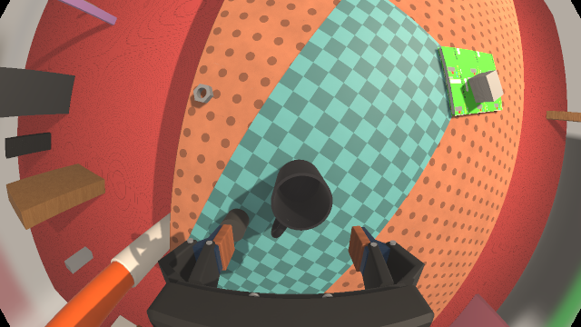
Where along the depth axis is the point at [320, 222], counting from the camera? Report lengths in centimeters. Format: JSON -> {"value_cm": 21.4}
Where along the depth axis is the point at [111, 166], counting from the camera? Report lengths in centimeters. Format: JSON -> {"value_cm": 106.7}
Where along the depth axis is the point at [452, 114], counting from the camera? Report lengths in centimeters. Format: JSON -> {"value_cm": 27.1}
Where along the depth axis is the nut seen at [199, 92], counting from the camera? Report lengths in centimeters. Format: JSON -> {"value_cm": 26.8}
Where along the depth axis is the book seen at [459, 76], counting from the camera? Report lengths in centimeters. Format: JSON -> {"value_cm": 25.1}
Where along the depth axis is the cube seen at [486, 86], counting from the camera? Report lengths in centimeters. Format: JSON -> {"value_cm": 21.5}
